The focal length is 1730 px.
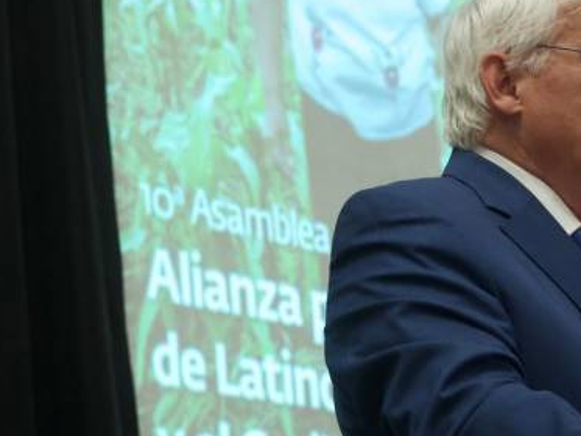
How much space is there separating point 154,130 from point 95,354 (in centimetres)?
54

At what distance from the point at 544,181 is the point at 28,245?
4.94 feet

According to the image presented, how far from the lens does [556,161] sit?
2060 mm

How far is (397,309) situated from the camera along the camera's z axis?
1.75 meters

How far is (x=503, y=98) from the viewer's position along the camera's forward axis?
2.11m

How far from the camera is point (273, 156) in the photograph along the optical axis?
3747 millimetres

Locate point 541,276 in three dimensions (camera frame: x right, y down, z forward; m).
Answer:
(0.27, 0.06, 1.88)

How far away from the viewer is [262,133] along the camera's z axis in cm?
374

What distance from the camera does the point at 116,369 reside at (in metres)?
3.32

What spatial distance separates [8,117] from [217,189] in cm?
52

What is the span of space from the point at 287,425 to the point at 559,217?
167 cm

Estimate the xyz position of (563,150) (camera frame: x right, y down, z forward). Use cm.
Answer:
(33, -8, 206)

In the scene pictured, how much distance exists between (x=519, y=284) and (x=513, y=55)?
41cm

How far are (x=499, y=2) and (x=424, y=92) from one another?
6.41ft

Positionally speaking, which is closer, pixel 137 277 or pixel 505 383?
pixel 505 383

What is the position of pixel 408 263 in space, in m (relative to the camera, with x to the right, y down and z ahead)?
(0.12, 0.05, 1.80)

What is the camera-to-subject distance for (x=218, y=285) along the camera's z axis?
3572 mm

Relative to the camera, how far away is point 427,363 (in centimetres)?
166

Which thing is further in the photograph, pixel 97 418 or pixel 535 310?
pixel 97 418

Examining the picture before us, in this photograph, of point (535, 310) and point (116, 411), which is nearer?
point (535, 310)

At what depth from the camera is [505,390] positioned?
1.60 metres
